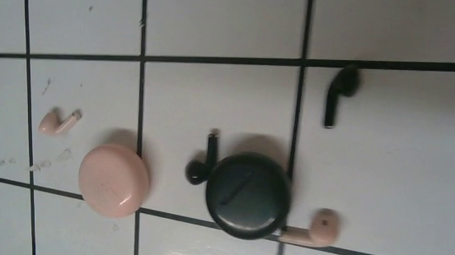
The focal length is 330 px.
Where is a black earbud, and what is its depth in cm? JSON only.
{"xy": [198, 171], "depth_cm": 19.6}
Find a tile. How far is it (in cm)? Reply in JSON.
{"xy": [229, 12], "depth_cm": 18.2}
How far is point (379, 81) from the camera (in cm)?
16.1
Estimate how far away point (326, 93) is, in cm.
16.9
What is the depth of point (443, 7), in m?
0.148
